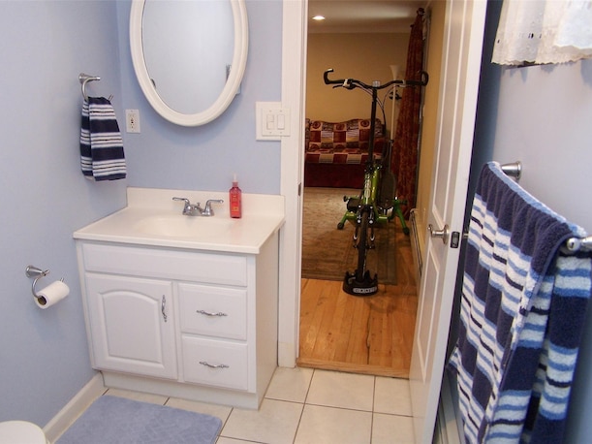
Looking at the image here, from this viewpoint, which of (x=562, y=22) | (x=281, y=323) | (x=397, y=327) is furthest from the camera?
(x=397, y=327)

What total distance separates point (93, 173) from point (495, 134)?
1.52 metres

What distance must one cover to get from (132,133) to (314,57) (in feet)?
18.2

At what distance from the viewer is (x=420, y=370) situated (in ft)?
6.04

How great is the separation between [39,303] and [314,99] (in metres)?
6.30

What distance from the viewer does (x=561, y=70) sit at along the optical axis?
93 cm

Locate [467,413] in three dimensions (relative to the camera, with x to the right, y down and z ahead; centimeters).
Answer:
(40, 45, 106)

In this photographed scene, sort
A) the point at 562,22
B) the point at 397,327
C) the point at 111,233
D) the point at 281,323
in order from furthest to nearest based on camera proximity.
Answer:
the point at 397,327, the point at 281,323, the point at 111,233, the point at 562,22

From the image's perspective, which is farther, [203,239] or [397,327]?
[397,327]

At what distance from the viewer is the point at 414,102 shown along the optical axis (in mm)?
4780

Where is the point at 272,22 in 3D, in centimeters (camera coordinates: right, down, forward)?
(-10, -84, 192)

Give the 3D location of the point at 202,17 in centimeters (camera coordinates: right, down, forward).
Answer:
(-41, -89, 198)

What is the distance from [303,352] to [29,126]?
1652mm

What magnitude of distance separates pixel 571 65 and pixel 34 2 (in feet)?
5.48

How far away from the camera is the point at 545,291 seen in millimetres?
716

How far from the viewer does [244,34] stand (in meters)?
1.92

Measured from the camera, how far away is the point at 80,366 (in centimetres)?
200

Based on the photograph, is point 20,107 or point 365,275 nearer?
point 20,107

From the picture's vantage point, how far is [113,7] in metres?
2.04

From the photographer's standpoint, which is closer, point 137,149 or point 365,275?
point 137,149

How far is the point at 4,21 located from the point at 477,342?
170 cm

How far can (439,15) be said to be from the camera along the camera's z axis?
3766 millimetres

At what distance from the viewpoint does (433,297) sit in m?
1.68
